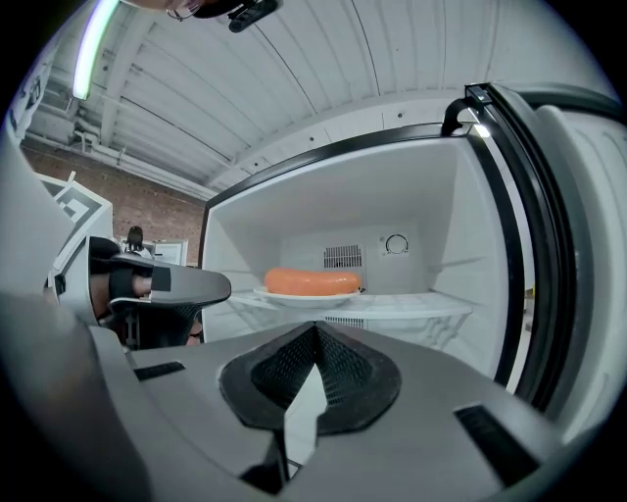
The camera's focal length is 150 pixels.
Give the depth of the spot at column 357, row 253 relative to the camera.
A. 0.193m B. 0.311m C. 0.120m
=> B
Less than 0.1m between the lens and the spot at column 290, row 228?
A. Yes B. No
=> B
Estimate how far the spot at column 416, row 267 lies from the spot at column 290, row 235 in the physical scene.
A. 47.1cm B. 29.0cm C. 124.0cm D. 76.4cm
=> B
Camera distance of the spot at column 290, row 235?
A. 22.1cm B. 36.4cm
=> B
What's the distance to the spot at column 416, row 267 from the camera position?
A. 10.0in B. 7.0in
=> A
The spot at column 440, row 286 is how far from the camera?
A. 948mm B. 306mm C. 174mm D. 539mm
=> C
